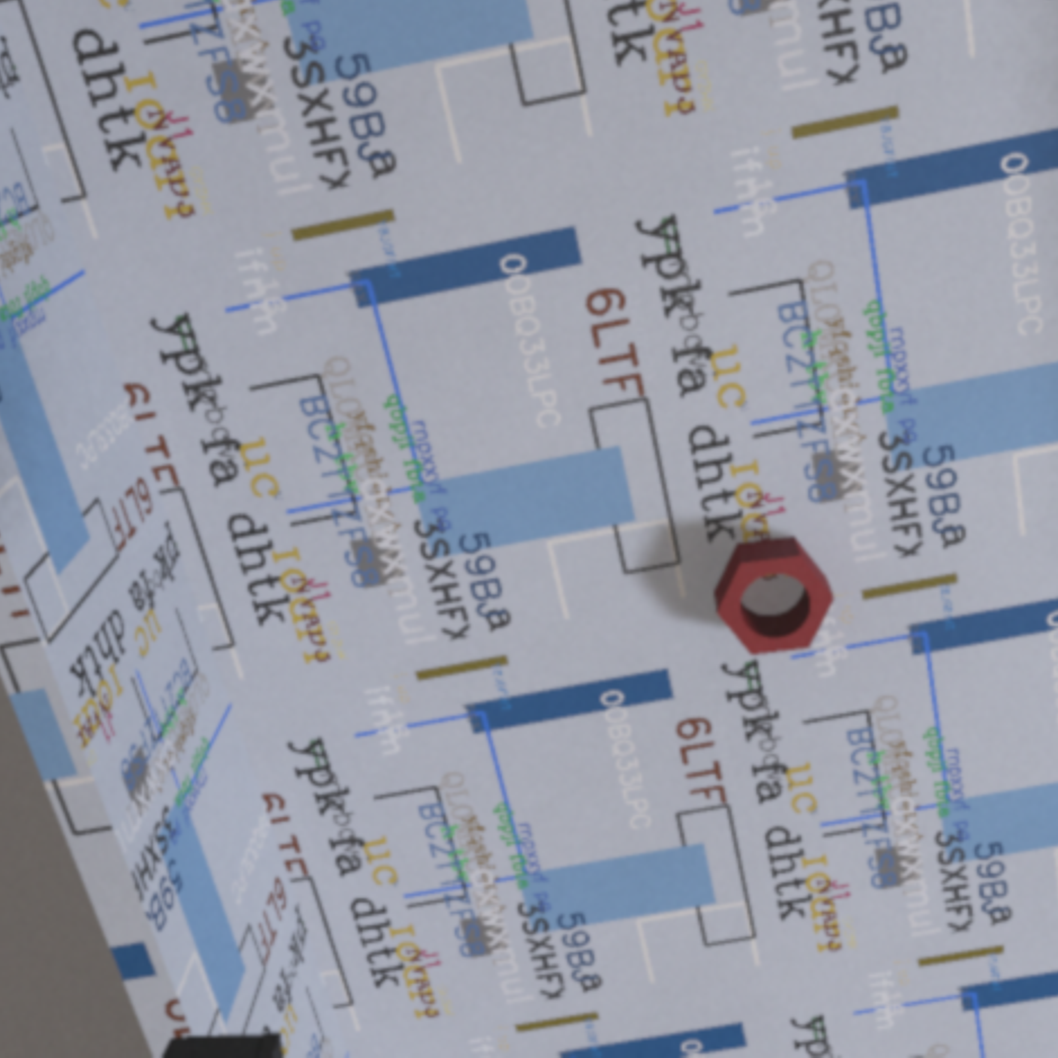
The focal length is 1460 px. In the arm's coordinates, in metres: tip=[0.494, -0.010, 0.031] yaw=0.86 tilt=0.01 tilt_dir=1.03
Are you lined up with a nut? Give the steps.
Nut: pixel (784, 624)
Where the gripper would land: (704, 547)
Gap right in the picture ~ 0.010 m
Gap up in the picture ~ -0.009 m
Picture right, in the arm's axes = (cos(yaw), sin(yaw)) = (cos(0.86), sin(0.86)) = (0.652, 0.758)
Picture up, in the arm's axes = (-sin(yaw), cos(yaw)) = (-0.758, 0.652)
Move = gap right * picture right + gap up * picture up = 0.010 * (0.652, 0.758) + (-0.009) * (-0.758, 0.652) = (0.013, 0.002) m
Goal = tip + move = (0.494, -0.010) + (0.013, 0.002) = (0.507, -0.008) m
Distance to move = sqrt(0.013**2 + 0.002**2) = 0.013 m
Lined up (within 0.02 m)? 0.013 < 0.02, so yes
